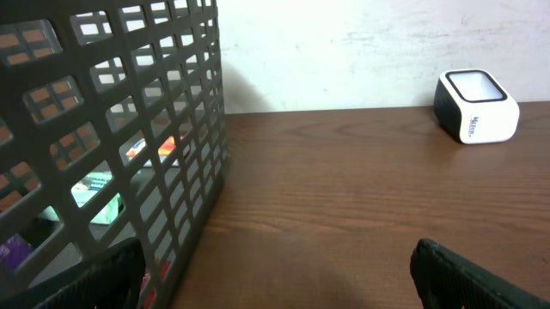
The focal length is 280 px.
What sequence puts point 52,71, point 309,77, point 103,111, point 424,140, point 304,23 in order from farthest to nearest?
point 309,77, point 304,23, point 424,140, point 103,111, point 52,71

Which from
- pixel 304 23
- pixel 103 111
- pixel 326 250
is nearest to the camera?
pixel 103 111

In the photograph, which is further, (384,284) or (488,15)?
(488,15)

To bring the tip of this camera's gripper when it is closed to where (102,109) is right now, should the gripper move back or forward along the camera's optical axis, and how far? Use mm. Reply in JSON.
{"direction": "forward", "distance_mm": 50}

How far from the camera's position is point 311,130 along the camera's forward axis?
52.3cm

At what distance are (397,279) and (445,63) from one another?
458 millimetres

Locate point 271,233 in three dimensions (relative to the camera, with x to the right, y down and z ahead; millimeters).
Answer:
(-6, 88, 315)

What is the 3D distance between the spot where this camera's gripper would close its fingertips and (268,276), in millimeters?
192

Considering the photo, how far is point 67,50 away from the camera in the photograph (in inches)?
4.81

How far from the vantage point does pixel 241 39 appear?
21.05 inches

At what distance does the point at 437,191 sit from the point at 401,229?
0.089m

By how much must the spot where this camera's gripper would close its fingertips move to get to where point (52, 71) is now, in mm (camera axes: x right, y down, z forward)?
(-93, -69, 21)

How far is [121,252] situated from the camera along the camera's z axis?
8.3 cm

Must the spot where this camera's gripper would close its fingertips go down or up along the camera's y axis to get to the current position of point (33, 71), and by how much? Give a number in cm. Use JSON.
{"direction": "up", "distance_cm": 6.7}

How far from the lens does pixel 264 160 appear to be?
445mm

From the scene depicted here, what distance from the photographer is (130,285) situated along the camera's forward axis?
0.285 ft

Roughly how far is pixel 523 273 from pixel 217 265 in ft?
0.937

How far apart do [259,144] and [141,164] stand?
0.312 metres

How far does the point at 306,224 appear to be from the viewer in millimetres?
322

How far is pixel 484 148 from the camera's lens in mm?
426

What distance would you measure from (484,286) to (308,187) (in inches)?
12.44

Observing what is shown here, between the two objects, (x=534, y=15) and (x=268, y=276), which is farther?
(x=534, y=15)

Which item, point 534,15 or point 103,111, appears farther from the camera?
point 534,15

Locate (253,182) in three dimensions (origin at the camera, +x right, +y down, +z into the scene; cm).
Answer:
(-3.3, 3.9, 39.8)

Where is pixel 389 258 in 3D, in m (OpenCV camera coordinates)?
(0.112, 0.103, 0.275)

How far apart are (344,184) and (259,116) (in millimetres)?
279

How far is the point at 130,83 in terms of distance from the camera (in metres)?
0.166
